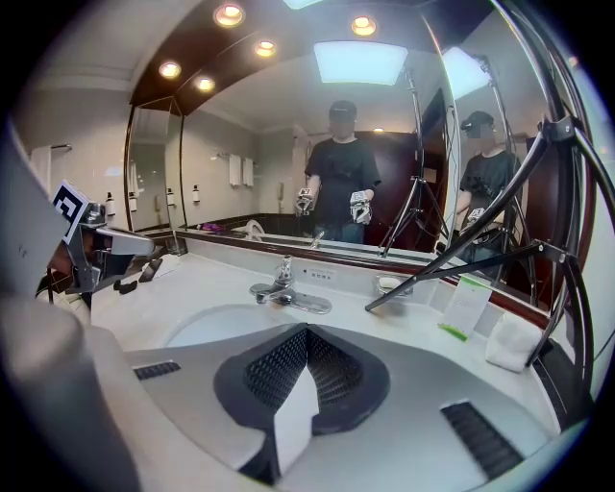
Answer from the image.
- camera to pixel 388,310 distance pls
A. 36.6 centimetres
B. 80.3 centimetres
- A.
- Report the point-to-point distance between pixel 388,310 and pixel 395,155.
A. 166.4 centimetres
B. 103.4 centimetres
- A.
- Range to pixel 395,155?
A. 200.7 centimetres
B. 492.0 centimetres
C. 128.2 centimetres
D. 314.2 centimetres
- C.
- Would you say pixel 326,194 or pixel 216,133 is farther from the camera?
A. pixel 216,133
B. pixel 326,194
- A.
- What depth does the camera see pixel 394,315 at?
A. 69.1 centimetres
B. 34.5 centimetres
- B.
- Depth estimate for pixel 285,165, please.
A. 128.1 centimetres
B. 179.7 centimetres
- B.
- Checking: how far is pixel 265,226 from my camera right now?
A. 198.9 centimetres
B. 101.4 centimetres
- A.
